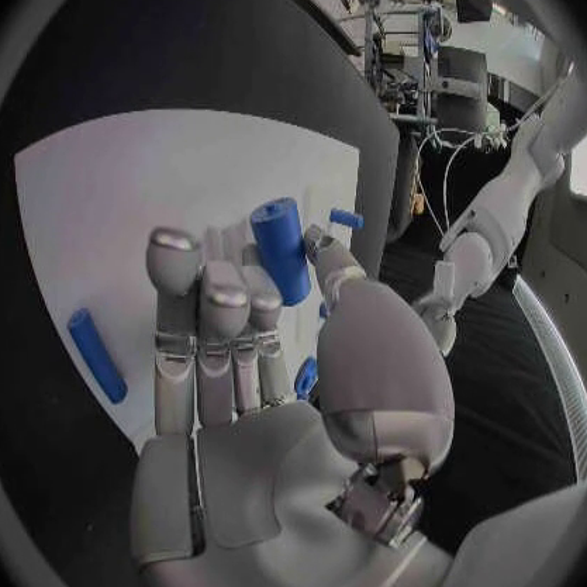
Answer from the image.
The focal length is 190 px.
Comparing point 161,163 with point 365,244, the nearer to the camera is point 161,163.
Comparing point 363,185 with point 230,96, the nearer to the camera is point 230,96.
Comparing point 248,180 with point 344,207, the nearer to the camera is point 248,180.
The segment joining point 363,185 and point 248,180 has a length of 11.1 inches.
By my estimate, point 293,370 is 11.7 inches from the camera.
